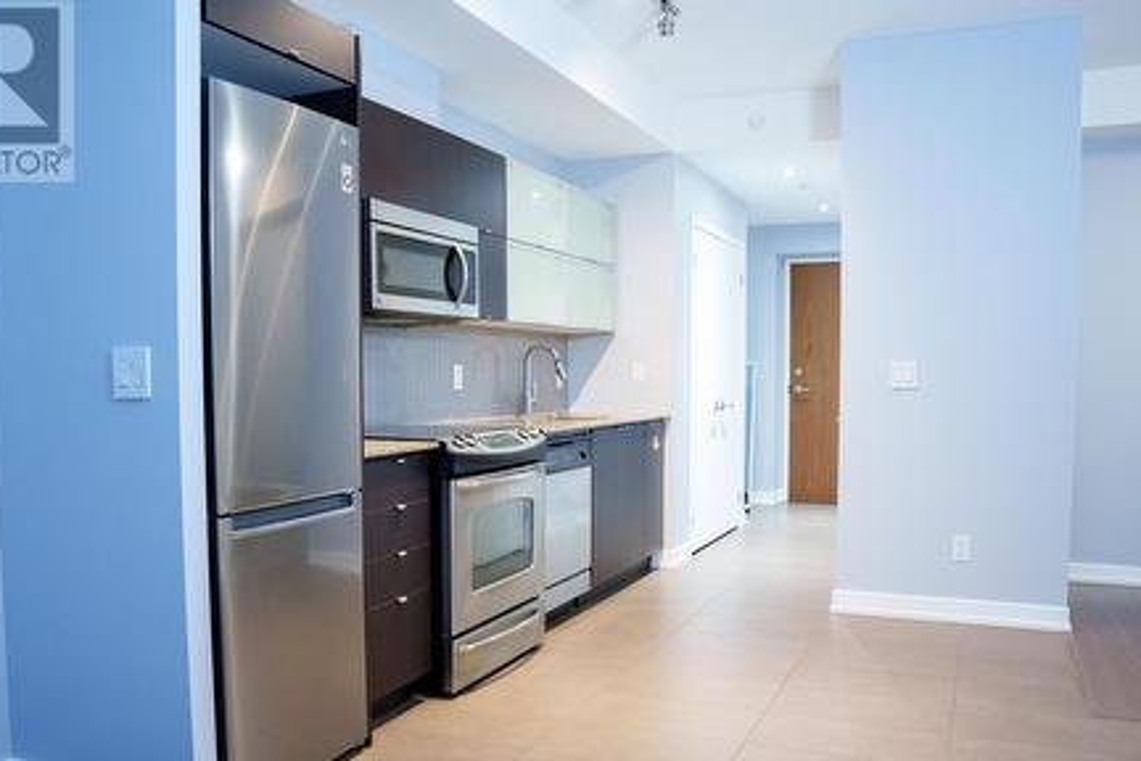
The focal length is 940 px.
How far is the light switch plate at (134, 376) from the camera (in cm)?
222.7
